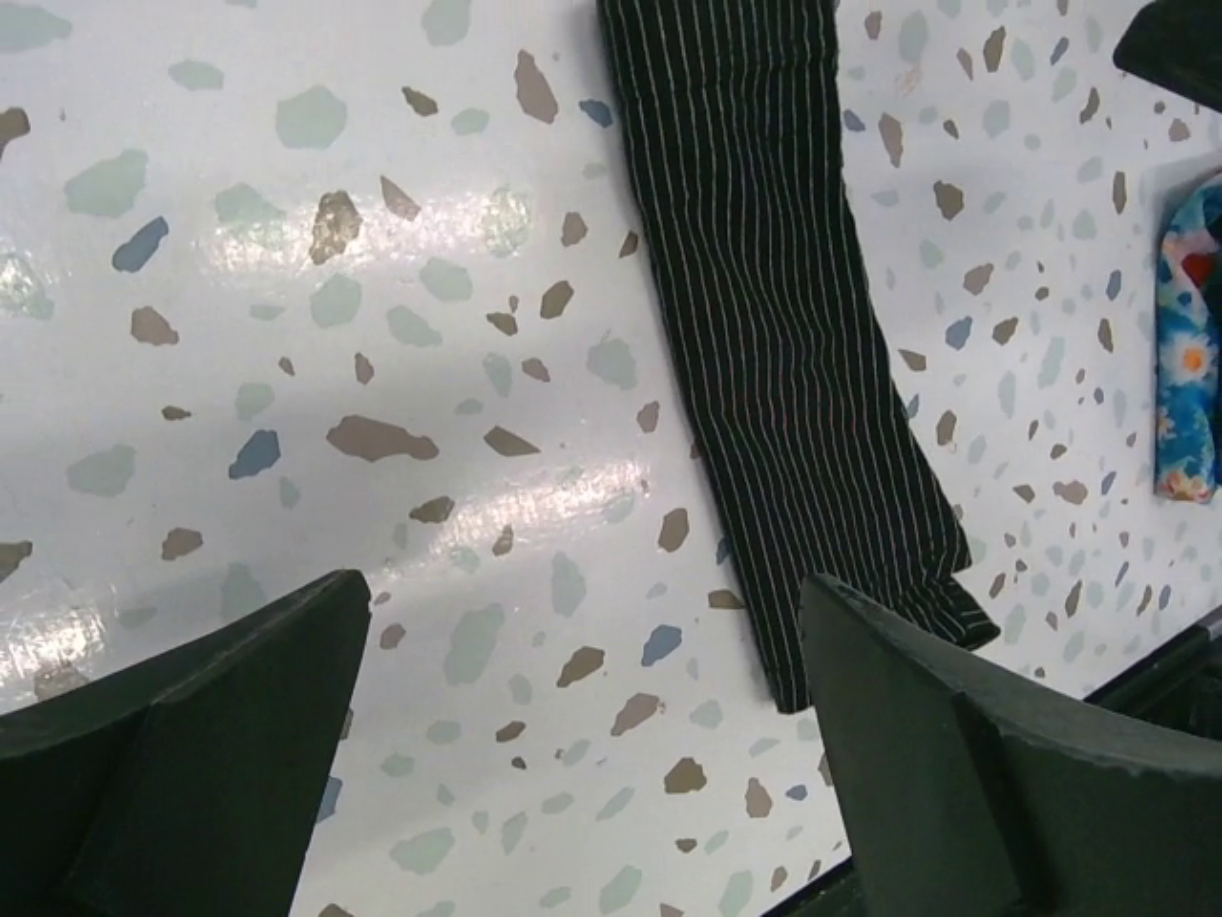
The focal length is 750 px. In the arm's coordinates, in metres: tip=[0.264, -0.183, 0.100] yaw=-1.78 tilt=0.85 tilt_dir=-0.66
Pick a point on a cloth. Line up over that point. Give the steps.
Cloth: pixel (1186, 304)
Spot straight below the gripper: (458, 516)
Error right in the image ≈ 0.388 m
Error up in the image ≈ 0.086 m
Image right, in the arm's axes = (cos(yaw), sin(yaw)) = (cos(-1.78), sin(-1.78)) = (-0.208, -0.978)
Image up, in the arm's axes = (-sin(yaw), cos(yaw)) = (0.978, -0.208)
Move = error right * image right + error up * image up = 0.388 * (-0.208, -0.978) + 0.086 * (0.978, -0.208) = (0.003, -0.397) m
New position = tip + move = (0.264, -0.183) + (0.003, -0.397) = (0.267, -0.580) m
Distance to move = sqrt(0.003^2 + (-0.397)^2) = 0.397 m
Lined up before the move (within 0.02 m)? 0.397 >= 0.02, so no
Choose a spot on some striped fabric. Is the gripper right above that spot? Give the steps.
Striped fabric: pixel (825, 486)
Spot straight below the gripper: (458, 516)
Error right in the image ≈ 0.139 m
Error up in the image ≈ 0.003 m
Image right, in the arm's axes = (cos(yaw), sin(yaw)) = (cos(-1.78), sin(-1.78)) = (-0.208, -0.978)
Image up, in the arm's axes = (-sin(yaw), cos(yaw)) = (0.978, -0.208)
Move = error right * image right + error up * image up = 0.139 * (-0.208, -0.978) + 0.003 * (0.978, -0.208) = (-0.026, -0.137) m
New position = tip + move = (0.264, -0.183) + (-0.026, -0.137) = (0.238, -0.320) m
Distance to move = sqrt((-0.026)^2 + (-0.137)^2) = 0.139 m
Lined up (within 0.02 m)? 0.139 >= 0.02, so no
